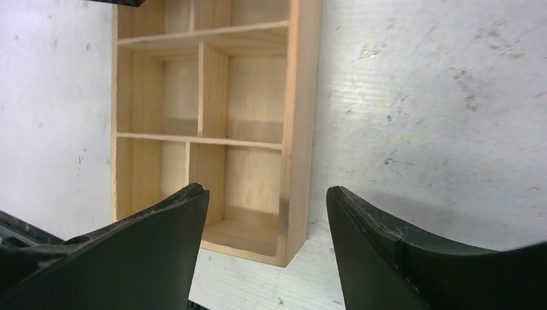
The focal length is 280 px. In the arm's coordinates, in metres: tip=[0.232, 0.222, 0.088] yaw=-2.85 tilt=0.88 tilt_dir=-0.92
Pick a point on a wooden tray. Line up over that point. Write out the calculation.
Wooden tray: at (215, 57)
Going straight down, the gripper lands at: (284, 180)
Gap right in the image ~ -0.071 m
Gap up in the image ~ 0.090 m
Image right, in the arm's axes = (cos(yaw), sin(yaw)) = (cos(-2.85), sin(-2.85)) = (-0.958, -0.287)
Image up, in the arm's axes = (-sin(yaw), cos(yaw)) = (0.287, -0.958)
Move = gap right * image right + gap up * image up = -0.071 * (-0.958, -0.287) + 0.090 * (0.287, -0.958) = (0.094, -0.066) m
Target = tip + move = (0.232, 0.222) + (0.094, -0.066) = (0.326, 0.156) m
Distance to move = sqrt(0.094**2 + (-0.066)**2) = 0.115 m
Already lined up (within 0.02 m)? 0.115 >= 0.02, so no
